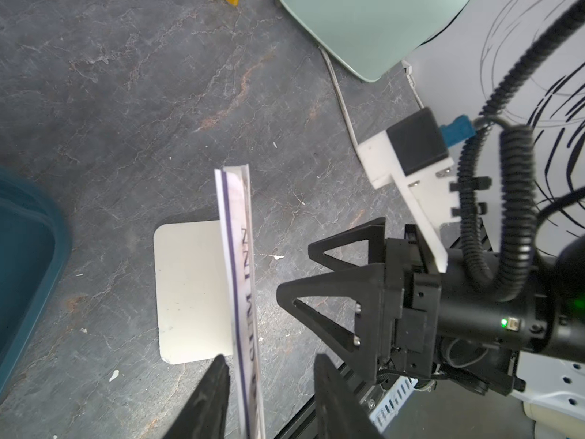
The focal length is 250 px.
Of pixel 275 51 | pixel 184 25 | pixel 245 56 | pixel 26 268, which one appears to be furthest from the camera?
pixel 275 51

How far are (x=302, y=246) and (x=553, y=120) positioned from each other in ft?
1.502

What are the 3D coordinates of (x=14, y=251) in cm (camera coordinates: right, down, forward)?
(-25.9, 2.8, 20.4)

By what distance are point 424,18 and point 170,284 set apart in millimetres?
433

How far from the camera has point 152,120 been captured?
0.908 feet

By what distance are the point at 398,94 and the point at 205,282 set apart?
47.3 cm

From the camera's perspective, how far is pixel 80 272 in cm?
23.2

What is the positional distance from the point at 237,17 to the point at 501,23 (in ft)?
1.393

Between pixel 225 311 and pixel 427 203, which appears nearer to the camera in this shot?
pixel 427 203

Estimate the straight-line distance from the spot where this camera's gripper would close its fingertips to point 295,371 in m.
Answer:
0.288

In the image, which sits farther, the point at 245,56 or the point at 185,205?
the point at 245,56

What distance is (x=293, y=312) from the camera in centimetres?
18.2

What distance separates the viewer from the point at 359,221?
421 mm

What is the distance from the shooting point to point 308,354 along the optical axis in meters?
0.355

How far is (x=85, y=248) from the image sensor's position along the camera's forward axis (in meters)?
0.236

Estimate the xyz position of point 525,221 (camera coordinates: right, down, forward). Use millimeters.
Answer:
(95, 1, 110)

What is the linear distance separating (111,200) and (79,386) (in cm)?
17.9

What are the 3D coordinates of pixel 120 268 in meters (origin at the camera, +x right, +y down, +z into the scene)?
(-0.187, 0.050, 0.250)

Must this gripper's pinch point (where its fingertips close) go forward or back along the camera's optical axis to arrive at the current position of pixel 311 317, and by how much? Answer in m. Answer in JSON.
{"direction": "forward", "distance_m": 0.081}

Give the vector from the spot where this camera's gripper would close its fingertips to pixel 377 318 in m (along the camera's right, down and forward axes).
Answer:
(0.056, 0.001, 0.049)

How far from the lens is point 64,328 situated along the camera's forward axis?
0.222m

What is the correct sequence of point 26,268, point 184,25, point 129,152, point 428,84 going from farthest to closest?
point 428,84, point 184,25, point 129,152, point 26,268

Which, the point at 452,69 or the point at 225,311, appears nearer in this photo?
the point at 225,311

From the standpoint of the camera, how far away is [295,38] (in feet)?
1.269

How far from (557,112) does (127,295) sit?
0.673m

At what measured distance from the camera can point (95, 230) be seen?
24.1 cm

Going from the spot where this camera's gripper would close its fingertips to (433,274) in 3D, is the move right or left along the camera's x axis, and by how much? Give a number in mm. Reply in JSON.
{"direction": "right", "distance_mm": 87}
